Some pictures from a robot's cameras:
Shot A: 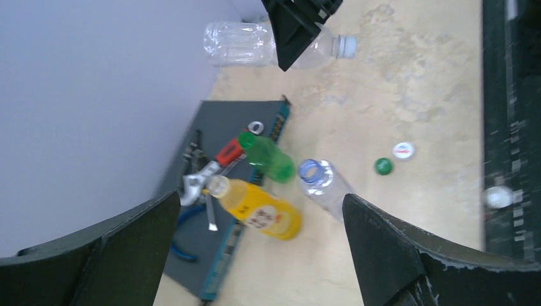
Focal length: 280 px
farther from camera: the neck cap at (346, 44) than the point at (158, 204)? Yep
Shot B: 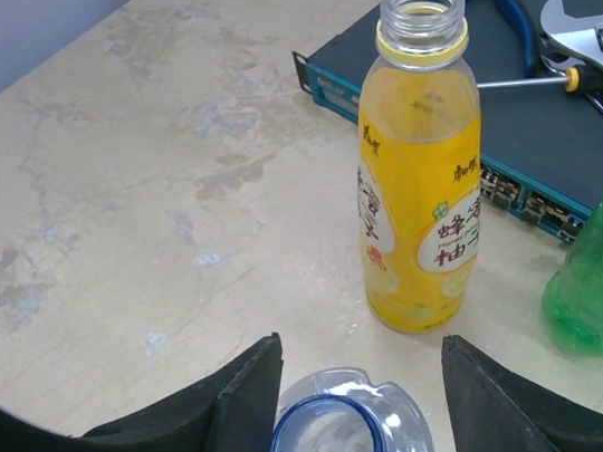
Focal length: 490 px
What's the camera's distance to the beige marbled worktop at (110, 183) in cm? 43.8 cm
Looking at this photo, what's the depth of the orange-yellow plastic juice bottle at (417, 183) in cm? 19.3 cm
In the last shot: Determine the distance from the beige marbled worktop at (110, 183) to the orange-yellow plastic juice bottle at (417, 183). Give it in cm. 32.2 cm
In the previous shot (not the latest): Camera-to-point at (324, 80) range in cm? 65.4 cm
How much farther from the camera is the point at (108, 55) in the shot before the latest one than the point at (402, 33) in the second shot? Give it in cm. 47.5 cm
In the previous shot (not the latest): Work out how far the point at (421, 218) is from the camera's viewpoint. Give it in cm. 42.5 cm
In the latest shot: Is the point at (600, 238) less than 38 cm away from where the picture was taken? Yep
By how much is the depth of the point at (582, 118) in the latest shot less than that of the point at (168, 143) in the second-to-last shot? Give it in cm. 44.2 cm
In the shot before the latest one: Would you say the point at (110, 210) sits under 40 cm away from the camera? Nope
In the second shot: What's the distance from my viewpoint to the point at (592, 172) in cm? 30.1 cm
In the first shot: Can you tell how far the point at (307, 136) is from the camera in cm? 60.6 cm
